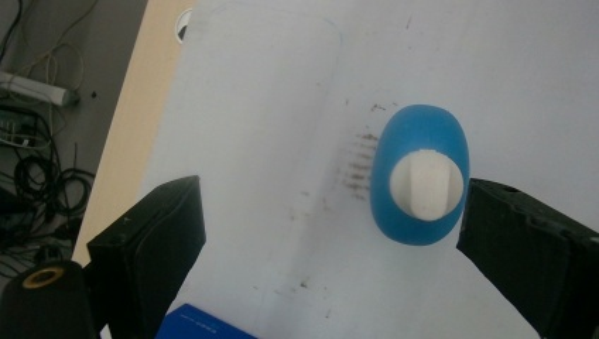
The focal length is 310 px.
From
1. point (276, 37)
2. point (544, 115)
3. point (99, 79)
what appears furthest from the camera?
point (99, 79)

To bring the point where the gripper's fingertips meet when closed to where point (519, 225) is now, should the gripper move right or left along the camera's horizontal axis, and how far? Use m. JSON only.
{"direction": "right", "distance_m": 0.043}

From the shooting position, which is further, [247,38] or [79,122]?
[79,122]

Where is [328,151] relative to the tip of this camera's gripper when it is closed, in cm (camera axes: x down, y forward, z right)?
(-2.8, 23.3, 2.3)

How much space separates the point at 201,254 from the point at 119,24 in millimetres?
1234

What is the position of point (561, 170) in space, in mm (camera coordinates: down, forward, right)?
(0, 293, 252)

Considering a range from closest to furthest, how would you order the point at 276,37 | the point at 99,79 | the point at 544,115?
the point at 544,115 → the point at 276,37 → the point at 99,79

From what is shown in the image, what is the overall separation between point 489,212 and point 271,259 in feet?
0.98

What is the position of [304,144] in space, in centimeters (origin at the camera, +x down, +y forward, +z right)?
(-2.9, 35.3, 0.5)

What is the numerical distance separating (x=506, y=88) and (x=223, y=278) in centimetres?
37.3

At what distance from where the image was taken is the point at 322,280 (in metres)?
0.34

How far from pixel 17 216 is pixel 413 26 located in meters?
1.63

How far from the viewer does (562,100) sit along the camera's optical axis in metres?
0.29

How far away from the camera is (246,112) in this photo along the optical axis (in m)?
0.37

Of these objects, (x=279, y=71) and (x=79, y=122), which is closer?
(x=279, y=71)

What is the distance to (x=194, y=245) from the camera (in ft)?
0.29

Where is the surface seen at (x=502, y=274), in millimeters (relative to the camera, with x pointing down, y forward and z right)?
(27, 79, 52)

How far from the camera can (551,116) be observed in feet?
0.97

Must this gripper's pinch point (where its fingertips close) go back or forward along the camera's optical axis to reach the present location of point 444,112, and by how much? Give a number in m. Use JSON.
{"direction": "forward", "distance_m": 0.067}

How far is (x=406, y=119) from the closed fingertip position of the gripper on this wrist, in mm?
91

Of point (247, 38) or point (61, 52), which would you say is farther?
point (61, 52)

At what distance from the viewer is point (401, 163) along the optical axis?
149 mm

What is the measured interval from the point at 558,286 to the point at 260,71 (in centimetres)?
35.3

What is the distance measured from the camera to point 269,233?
35.8 centimetres

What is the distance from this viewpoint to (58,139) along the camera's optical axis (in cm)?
124.7

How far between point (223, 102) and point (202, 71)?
5.2 cm

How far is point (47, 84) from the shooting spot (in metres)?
1.28
